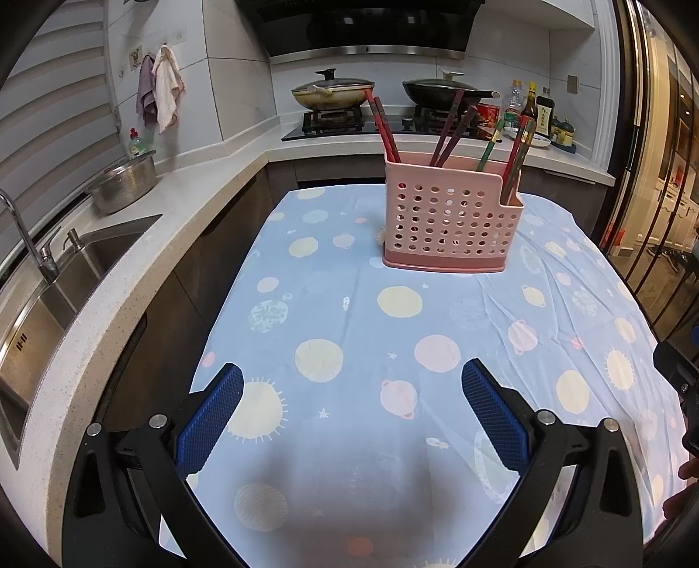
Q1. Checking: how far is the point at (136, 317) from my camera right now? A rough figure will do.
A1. Approx. 0.28 metres

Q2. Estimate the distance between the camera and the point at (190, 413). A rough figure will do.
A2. Approx. 0.07 metres

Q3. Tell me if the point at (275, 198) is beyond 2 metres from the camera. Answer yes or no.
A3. No

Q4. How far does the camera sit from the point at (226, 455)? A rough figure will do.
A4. Approx. 0.19 metres

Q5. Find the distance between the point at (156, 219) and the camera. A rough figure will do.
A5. Approx. 0.44 metres

